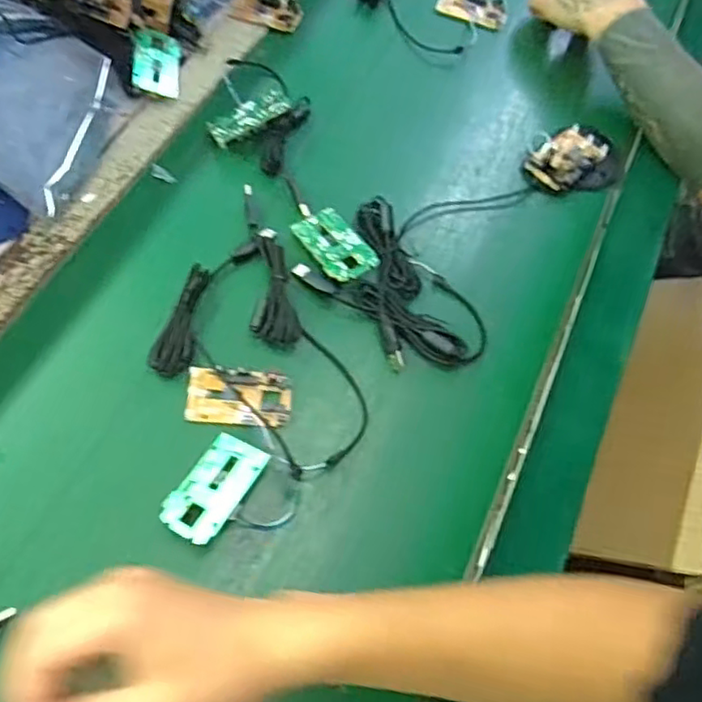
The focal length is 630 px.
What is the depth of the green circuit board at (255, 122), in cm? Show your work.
Edge pixels: (211, 140), (287, 97)
Physical size ≈ 8.4 cm
Size in the image = sqrt((287 - 211)^2 + (140 - 97)^2) = 87 px
Depth = focal length * physical size / size in the image = 630 * 8.4 / 87 = 60.8 cm
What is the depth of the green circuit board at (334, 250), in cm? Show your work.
Edge pixels: (304, 214), (362, 277)
Physical size ≈ 7.3 cm
Size in the image = sqrt((362 - 304)^2 + (277 - 214)^2) = 86 px
Depth = focal length * physical size / size in the image = 630 * 7.3 / 86 = 53.5 cm
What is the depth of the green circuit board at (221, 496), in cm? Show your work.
Edge pixels: (250, 444), (176, 535)
Physical size ≈ 8.1 cm
Size in the image = sqrt((250 - 176)^2 + (535 - 444)^2) = 117 px
Depth = focal length * physical size / size in the image = 630 * 8.1 / 117 = 43.6 cm
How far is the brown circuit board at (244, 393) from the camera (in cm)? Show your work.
Edge pixels: (186, 394), (292, 402)
Physical size ≈ 8.0 cm
Size in the image = sqrt((292 - 186)^2 + (402 - 394)^2) = 106 px
Depth = focal length * physical size / size in the image = 630 * 8.0 / 106 = 47.5 cm
